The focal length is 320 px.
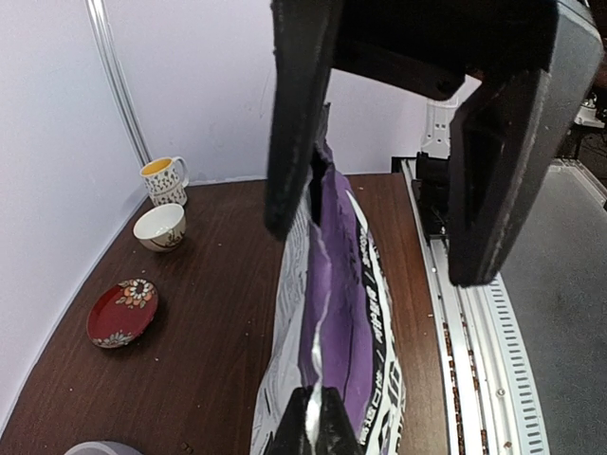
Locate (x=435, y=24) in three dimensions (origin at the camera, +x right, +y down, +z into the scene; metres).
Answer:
(0.040, -0.069, 0.082)

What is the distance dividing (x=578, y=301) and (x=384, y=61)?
53.4cm

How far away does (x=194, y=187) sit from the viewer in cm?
83.0

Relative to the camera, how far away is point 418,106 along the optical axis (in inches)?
27.66

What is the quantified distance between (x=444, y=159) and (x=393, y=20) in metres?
0.469

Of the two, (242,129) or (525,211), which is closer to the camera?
(525,211)

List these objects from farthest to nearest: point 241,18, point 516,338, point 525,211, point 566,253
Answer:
point 241,18
point 566,253
point 516,338
point 525,211

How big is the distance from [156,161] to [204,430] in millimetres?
630

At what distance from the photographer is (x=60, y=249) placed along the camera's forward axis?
1.803 feet

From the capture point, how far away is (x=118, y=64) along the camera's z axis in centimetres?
67.3

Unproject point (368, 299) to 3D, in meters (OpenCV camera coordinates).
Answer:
(0.028, 0.031, 0.156)

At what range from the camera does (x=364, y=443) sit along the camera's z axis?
118 mm

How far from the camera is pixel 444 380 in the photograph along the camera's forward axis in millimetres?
358

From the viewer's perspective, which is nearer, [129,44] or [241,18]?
[241,18]

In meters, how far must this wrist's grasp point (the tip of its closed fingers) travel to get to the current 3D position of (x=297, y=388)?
0.014

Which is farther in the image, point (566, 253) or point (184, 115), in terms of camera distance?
point (184, 115)

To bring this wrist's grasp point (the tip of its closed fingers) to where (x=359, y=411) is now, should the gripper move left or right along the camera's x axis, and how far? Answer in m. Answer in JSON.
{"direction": "right", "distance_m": 0.018}

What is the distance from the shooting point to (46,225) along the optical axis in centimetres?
51.3

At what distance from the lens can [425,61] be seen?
0.098 metres

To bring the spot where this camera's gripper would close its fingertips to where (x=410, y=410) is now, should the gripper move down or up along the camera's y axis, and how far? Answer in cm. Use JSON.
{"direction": "down", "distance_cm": 15.8}

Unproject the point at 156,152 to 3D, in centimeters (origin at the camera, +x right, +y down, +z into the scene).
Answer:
(-45.9, -25.2, 84.6)

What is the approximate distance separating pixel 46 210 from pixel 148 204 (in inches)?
12.34

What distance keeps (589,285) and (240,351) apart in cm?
59.6

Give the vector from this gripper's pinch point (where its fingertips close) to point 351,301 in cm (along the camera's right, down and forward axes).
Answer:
(1.6, -2.5, 4.4)

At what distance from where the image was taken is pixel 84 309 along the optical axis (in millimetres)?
524

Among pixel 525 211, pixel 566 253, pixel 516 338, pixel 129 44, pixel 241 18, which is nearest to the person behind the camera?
pixel 525 211

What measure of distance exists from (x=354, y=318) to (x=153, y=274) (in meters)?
0.558
